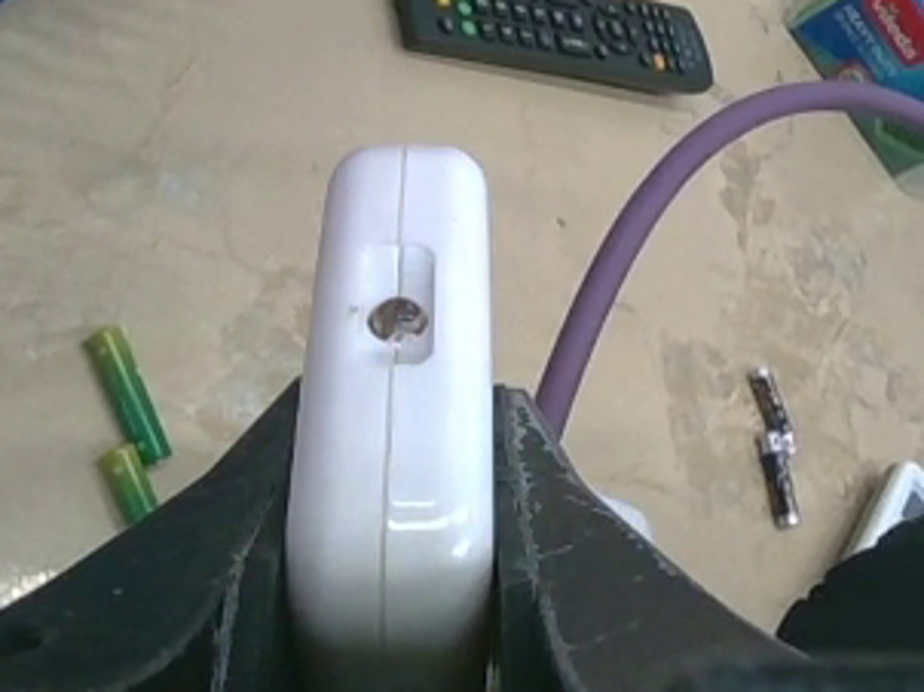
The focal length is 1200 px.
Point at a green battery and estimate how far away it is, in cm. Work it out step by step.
Position in the image: (108, 350)
Edges: (101, 332), (158, 465)
Size in pixels = √((158 − 101)² + (465 − 332)²) = 145 px
Actual size ≈ 4.3 cm
Depth = focal length × actual size ÷ size in pixels = 1200 × 4.3 ÷ 145 = 35.6 cm
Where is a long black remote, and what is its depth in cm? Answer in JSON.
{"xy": [475, 13], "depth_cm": 51.8}
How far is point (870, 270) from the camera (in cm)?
67.8
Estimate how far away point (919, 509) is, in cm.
57.1
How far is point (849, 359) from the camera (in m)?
0.626
